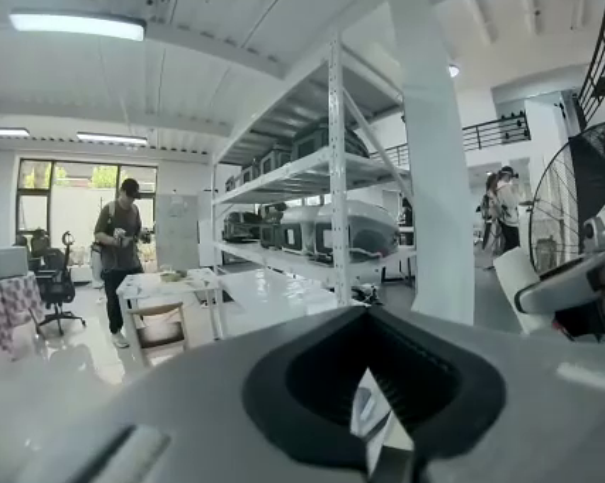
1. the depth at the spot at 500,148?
3.617 m
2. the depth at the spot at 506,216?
1.857 m
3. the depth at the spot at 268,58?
1.747 m
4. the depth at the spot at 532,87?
2.690 m
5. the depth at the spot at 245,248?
1.485 m
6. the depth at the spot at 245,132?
1.389 m
